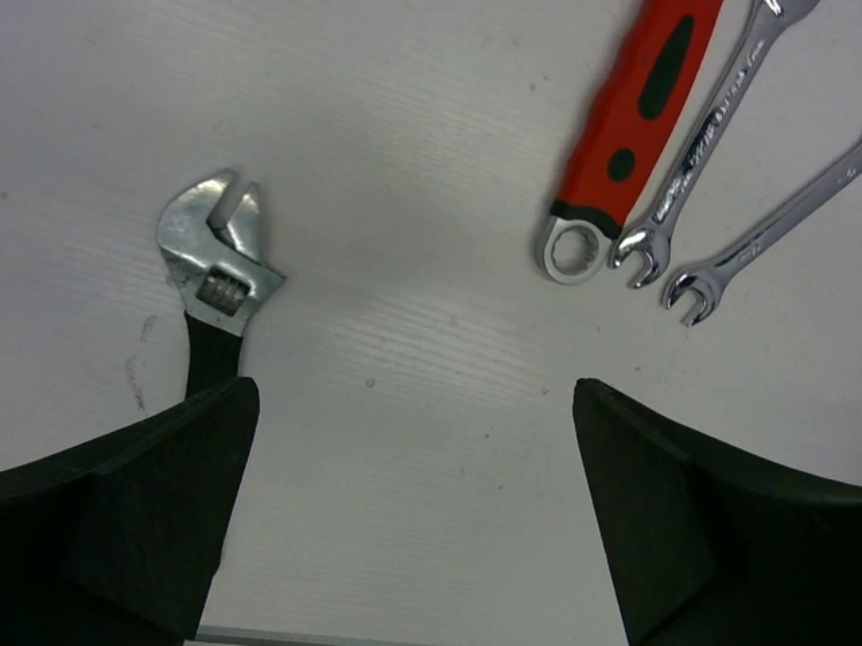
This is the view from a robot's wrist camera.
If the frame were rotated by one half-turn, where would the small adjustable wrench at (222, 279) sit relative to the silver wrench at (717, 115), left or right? right
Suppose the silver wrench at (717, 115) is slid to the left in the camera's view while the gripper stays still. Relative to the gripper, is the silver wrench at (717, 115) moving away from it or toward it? toward it
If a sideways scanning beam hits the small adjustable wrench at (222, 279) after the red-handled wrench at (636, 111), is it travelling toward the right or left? left
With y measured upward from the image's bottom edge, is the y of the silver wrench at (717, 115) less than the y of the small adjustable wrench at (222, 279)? no
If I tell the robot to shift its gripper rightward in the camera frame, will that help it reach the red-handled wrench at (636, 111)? yes
